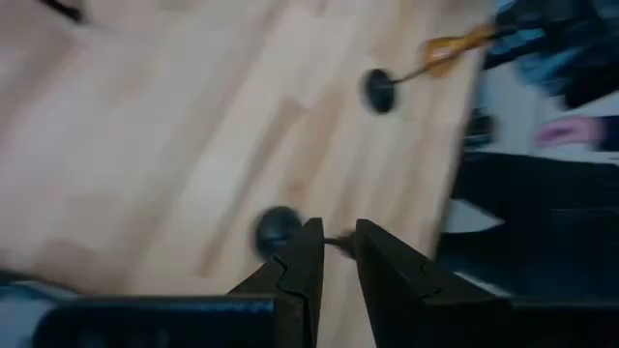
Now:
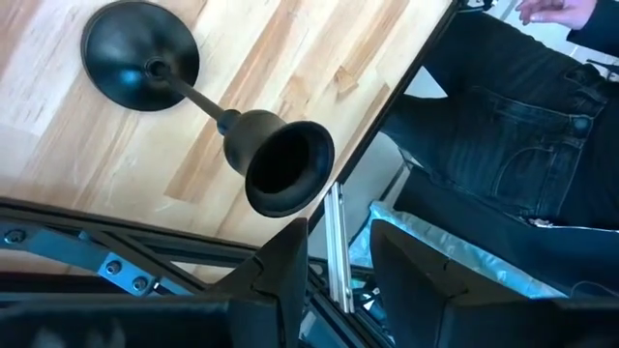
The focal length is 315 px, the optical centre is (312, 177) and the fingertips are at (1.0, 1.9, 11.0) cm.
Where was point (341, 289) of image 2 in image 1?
out of view
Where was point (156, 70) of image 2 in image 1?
[288, 239]
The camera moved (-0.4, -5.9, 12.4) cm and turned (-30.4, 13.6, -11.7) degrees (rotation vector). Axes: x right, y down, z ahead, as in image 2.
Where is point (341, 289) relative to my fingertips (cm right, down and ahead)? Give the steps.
Same point in image 1: out of view, so can't triangulate
Depth ≈ 35.0 cm
Right of the camera ≈ 3.3 cm
Down from the camera ≈ 12.6 cm
Offset = (right, down, depth) − fingertips = (3.3, 12.6, 35.0) − (1.0, 1.9, 11.0) = (2.3, 10.7, 24.0) cm
Would the fingertips close on that exact spot? no
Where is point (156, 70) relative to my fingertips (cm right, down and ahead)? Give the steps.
Same point in image 1: (288, 239)
Lens distortion: small
Without the rotation = (288, 239) rotated by (30.4, -13.6, 11.7) degrees = (211, 50)
Parallax in x = 211 − 156 = 55 px
Pixels from centre = 211 − 312 = -101 px
Depth = (focal length × move right − pixels from centre × move ahead) ÷ parallax = (315 × (-0.4) − (-101) × 12.4) ÷ 55 = (-126 − (-1252.4)) ÷ 55 = 1126.4 ÷ 55 = 20.5 cm
Right of the camera = (x − centre x) × depth ÷ focal length = (156 − 312) × 20.5 ÷ 315 = -10.2 cm
Down from the camera = (y − centre y) × depth ÷ focal length = (70 − 177) × 20.5 ÷ 315 = -7.0 cm
Offset = (right, down, depth) − fingertips = (-10.2, -7.0, 20.5) − (1.0, 1.9, 11.0) = (-11.2, -8.9, 9.5) cm
Would the fingertips close on that exact spot? no
